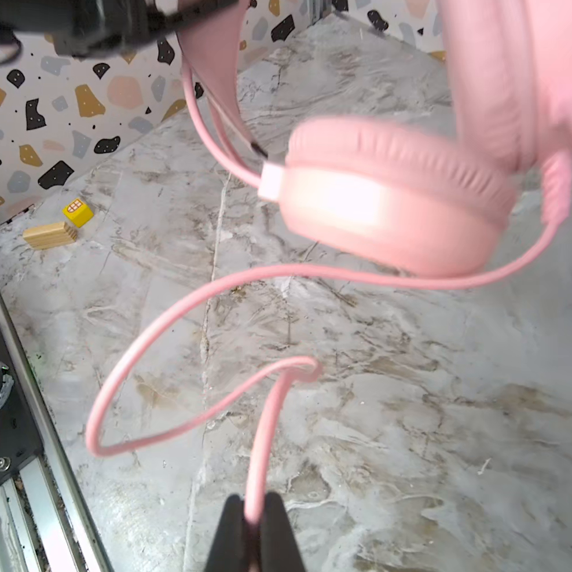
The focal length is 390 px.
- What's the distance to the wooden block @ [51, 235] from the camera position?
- about 53.1 cm
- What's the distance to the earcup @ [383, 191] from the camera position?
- about 14.4 cm
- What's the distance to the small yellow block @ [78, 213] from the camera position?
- about 54.9 cm
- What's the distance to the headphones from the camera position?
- about 12.7 cm
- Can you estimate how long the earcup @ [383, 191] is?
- about 9.1 cm
